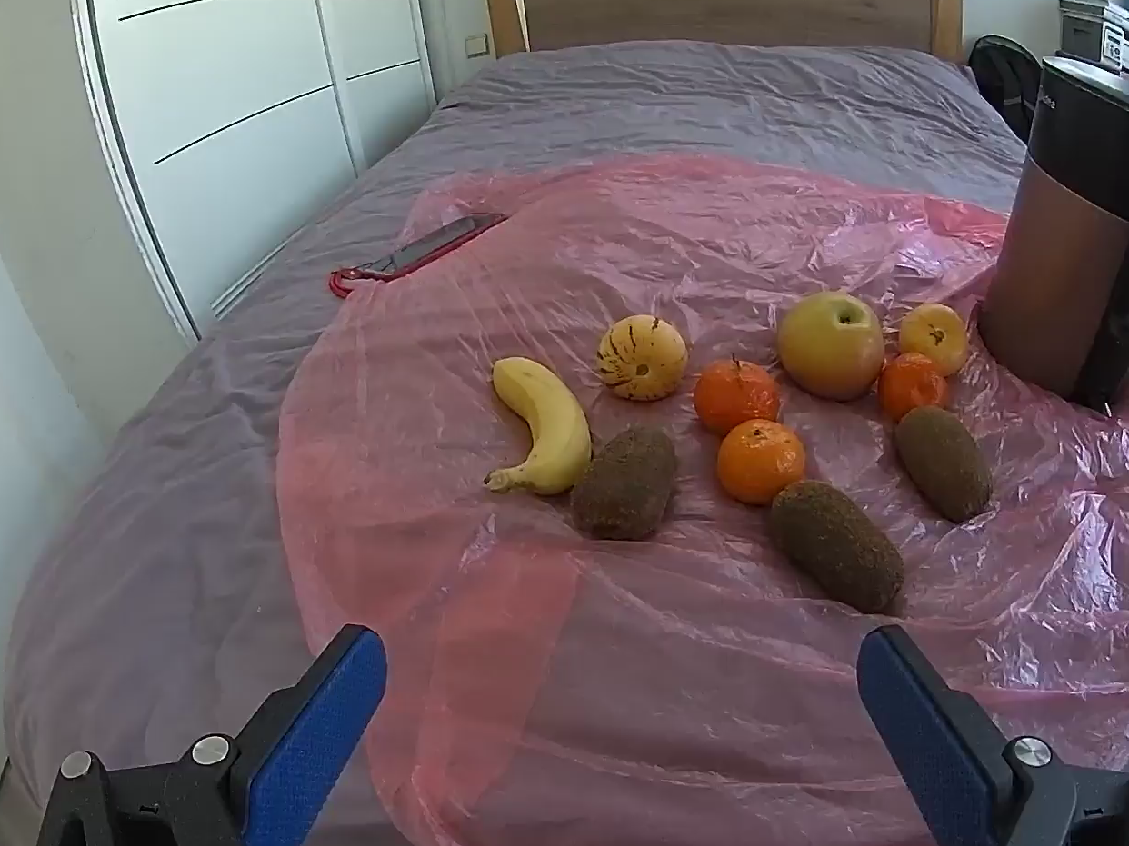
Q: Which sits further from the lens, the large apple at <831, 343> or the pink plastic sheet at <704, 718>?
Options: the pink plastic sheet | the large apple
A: the large apple
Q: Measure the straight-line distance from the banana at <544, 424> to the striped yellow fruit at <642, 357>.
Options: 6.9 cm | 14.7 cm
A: 6.9 cm
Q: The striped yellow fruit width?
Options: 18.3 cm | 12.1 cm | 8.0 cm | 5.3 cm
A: 5.3 cm
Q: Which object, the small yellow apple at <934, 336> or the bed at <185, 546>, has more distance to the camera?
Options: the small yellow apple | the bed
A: the small yellow apple
